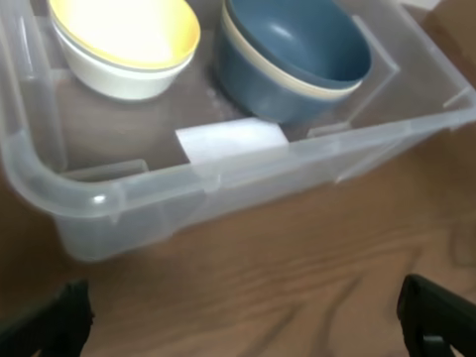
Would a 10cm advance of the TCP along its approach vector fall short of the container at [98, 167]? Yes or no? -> Yes
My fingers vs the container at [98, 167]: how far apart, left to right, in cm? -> Best guess: 11.4cm left.
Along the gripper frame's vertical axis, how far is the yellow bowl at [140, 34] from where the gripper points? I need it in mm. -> Move 62mm up.
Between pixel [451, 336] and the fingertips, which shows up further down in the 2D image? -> Pixel [451, 336] is further down in the 2D image.
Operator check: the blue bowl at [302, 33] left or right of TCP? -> Right for the blue bowl at [302, 33].
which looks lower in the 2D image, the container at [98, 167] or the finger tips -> The finger tips are lower in the 2D image.
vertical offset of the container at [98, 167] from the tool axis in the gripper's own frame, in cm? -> Go 3.4cm down.
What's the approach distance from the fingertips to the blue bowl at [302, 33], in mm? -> Looks like 357mm.
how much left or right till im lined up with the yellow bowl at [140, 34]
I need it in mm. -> 95mm left, approximately.
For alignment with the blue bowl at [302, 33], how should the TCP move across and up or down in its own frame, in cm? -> Shift 7.8cm right and 6.0cm up.
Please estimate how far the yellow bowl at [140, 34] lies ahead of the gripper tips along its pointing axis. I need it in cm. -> The yellow bowl at [140, 34]: 26.7cm.
